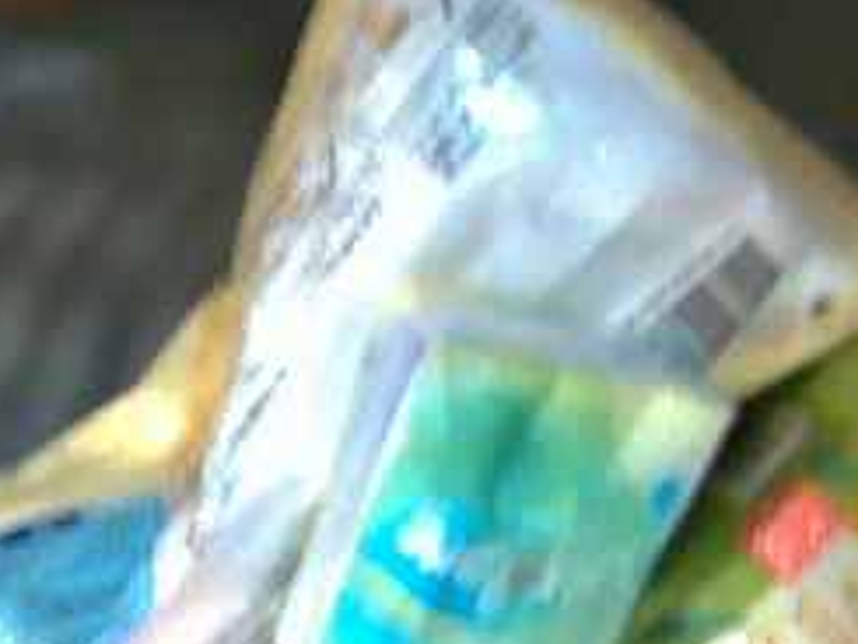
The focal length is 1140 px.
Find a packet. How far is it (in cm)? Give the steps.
Position in the image: (527, 449)
Endpoints: (332, 490), (635, 597)
Span in the image = √((635 - 332)² + (597 - 490)²) = 321 px
Actual span ≈ 5.8 cm
Distance = focal length × actual span / span in the image = 1140 × 5.8 / 321 = 20.6 cm
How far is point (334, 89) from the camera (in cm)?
19.6
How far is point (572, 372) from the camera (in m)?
0.189
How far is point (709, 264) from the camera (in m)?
0.196
